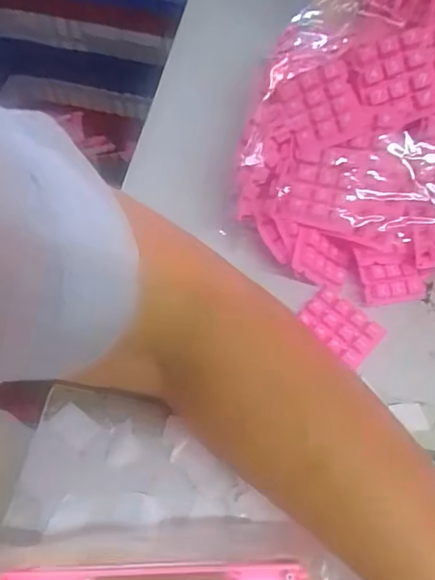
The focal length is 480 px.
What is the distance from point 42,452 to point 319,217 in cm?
24.5

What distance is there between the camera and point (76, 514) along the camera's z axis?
29.9 cm

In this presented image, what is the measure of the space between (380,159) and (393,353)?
13.7 centimetres

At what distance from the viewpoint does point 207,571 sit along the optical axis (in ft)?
0.815

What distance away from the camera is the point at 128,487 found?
0.307m

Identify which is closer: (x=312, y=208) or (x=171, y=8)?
(x=312, y=208)

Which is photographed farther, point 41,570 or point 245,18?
point 245,18

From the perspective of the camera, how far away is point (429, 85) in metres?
0.331

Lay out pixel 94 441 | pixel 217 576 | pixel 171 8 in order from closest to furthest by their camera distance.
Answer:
1. pixel 217 576
2. pixel 94 441
3. pixel 171 8

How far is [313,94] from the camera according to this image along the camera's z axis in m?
0.342

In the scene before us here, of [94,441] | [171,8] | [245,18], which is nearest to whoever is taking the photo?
[94,441]

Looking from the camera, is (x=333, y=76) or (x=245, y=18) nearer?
(x=333, y=76)

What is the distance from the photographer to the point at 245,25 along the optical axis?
0.808 meters

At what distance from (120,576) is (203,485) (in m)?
0.077

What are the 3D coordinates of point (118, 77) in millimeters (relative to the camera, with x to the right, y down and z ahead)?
(-210, -453, 1112)

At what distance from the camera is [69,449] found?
0.320m

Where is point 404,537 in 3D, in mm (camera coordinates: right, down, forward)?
(75, 99, 177)

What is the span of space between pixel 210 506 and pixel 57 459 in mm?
106

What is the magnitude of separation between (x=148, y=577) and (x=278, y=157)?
0.278 metres

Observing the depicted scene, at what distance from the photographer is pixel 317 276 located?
1.166ft

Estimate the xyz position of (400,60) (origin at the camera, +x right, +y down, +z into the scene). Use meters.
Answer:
(0.127, -0.156, 0.339)

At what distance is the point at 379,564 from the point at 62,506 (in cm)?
20.7

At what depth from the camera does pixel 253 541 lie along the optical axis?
0.267 m
